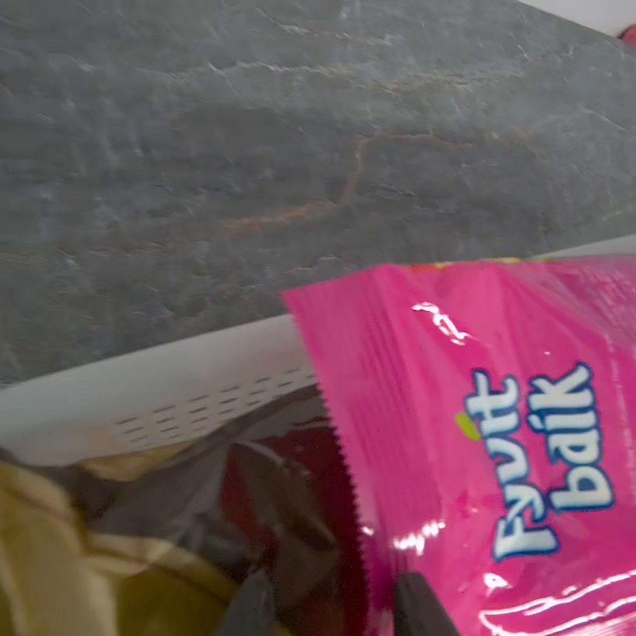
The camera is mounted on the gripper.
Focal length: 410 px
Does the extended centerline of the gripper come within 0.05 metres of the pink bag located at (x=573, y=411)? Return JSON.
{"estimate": false}

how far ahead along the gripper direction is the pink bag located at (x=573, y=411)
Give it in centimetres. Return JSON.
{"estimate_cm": 4.0}

